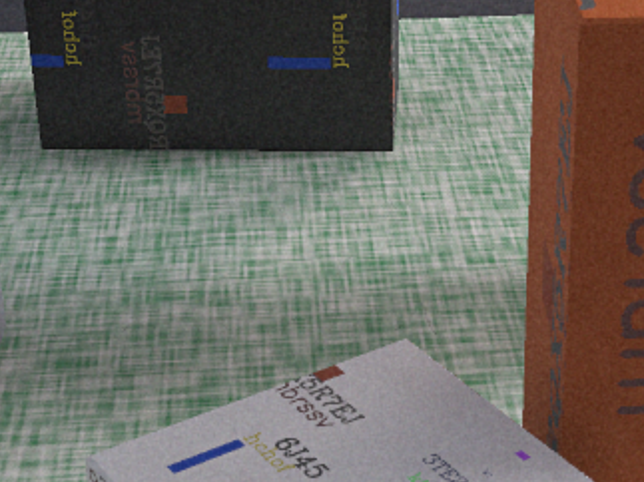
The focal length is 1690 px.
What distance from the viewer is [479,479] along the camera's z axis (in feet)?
0.99

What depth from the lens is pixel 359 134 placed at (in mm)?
586

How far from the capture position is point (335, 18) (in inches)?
22.31

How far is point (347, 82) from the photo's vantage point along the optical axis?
1.894ft

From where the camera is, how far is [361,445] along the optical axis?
0.31 metres

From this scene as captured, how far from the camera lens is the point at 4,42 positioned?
2.256 feet
